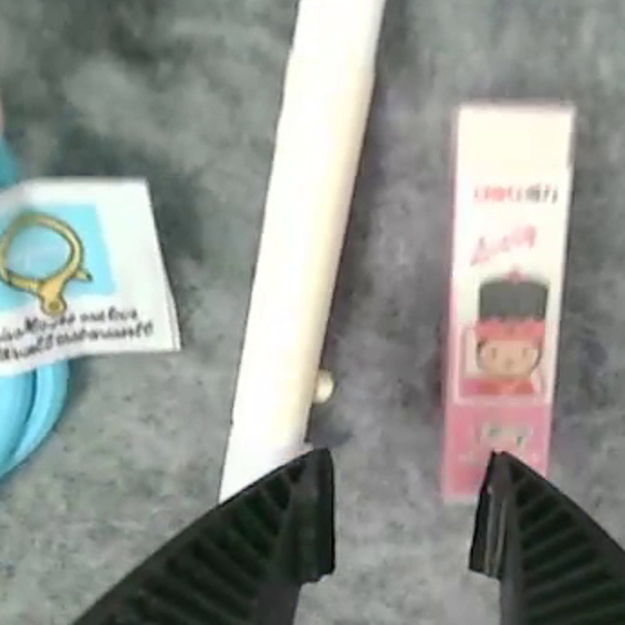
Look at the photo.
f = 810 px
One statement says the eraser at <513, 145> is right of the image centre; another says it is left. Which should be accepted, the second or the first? the first
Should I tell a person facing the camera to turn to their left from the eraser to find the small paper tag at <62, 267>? no
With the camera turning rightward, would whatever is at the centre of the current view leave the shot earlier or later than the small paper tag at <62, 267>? later
